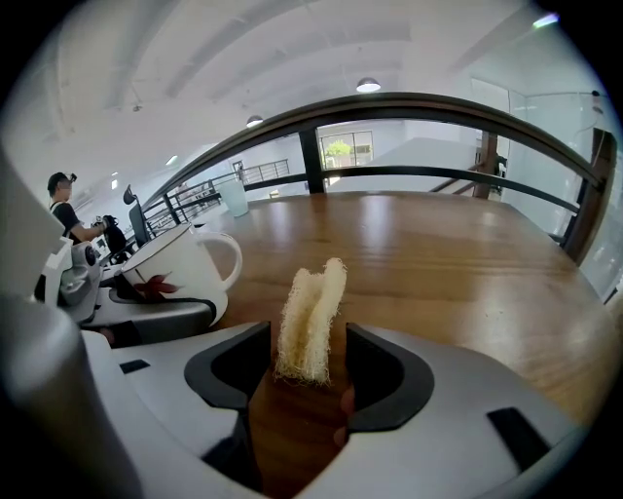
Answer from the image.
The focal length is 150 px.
range the cup at pixel (179, 269) to the surface at (409, 243) (mm):
259
Euclidean distance the surface at (204, 137) to the surface at (256, 251) (mm):
5112
range to the surface at (364, 172) (mm):
442
deeper of the cup at pixel (179, 269) and the surface at (404, 224):
surface at (404, 224)
depth of the surface at (396, 215) (mm):
251
camera depth of the surface at (409, 243) (mm):
182
the surface at (256, 251) z-depth (mm):
239
foreground pick, the surface at (204, 137) vs the surface at (403, 233):
surface at (403, 233)
